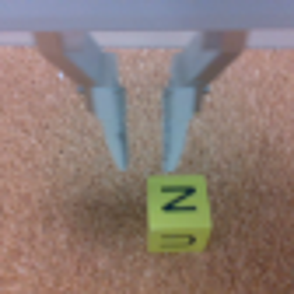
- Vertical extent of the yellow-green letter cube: 0.034 m
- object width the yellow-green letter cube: 0.033 m
